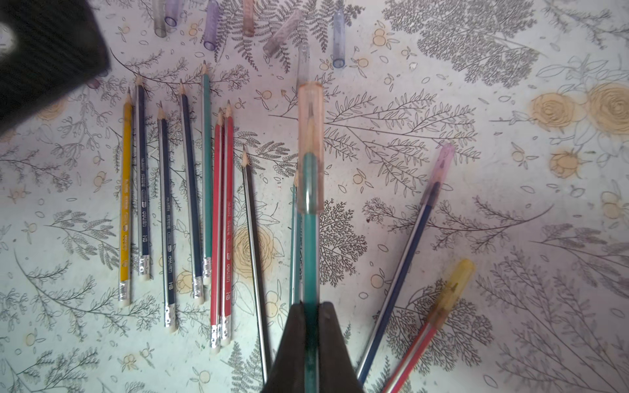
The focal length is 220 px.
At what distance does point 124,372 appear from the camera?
17.1 centimetres

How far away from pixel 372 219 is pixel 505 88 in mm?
145

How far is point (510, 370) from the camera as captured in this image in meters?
0.14

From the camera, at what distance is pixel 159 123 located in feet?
0.65

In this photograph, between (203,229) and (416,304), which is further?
(203,229)

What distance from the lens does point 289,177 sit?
0.18 m

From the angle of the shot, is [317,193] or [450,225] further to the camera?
[450,225]

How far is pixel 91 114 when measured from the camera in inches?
8.60

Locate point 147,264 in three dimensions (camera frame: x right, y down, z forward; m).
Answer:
(-0.134, 0.055, 0.181)

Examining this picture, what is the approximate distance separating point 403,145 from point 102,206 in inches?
10.50

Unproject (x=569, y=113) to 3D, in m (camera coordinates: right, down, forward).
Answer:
(0.196, -0.056, 0.166)

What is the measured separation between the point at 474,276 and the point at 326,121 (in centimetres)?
15.3

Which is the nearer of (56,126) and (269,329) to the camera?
(269,329)

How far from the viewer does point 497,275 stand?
15.2 cm

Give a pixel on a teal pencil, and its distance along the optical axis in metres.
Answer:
(310, 255), 0.094 metres

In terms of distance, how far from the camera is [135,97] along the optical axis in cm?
20.9

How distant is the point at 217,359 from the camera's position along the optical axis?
0.17 metres

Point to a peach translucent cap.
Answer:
(310,145)

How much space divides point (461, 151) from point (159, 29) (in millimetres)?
305

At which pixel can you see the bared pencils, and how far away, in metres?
(190, 204), 0.181 metres
